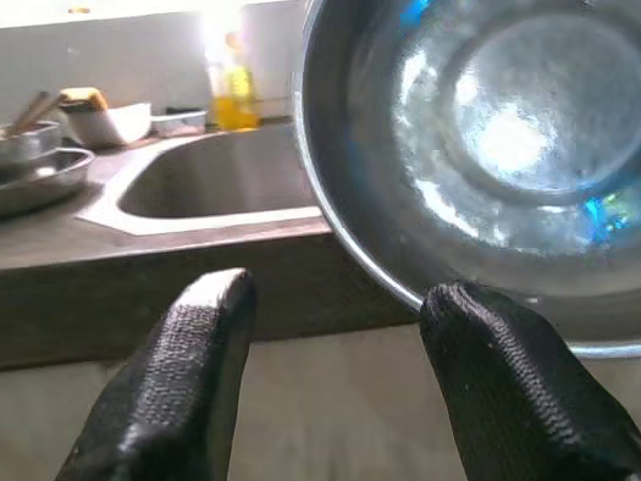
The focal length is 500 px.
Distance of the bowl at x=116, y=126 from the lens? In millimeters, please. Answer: Around 744 millimeters.
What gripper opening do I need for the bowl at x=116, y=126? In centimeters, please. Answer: I'd put it at 5.4 centimeters.
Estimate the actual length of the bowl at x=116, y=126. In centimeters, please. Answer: Somewhere around 12.0 centimeters.
